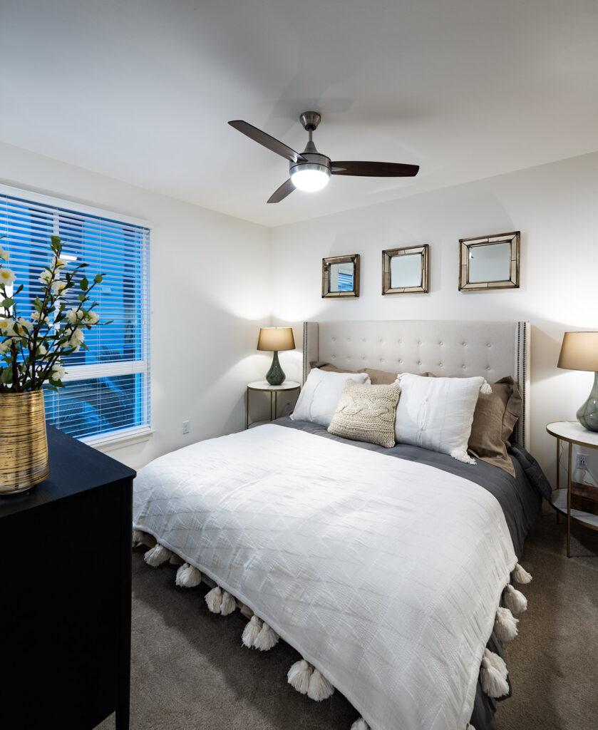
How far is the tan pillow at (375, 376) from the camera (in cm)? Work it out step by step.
Edge pixels: (357, 372), (397, 378)
True size ≈ 34.0 cm
Apparent size = sqrt((397 - 357)^2 + (378 - 372)^2) = 40 px
Focal length ≈ 370 px
Distance = focal length * true size / apparent size = 370 * 34.0 / 40 = 314.5 cm
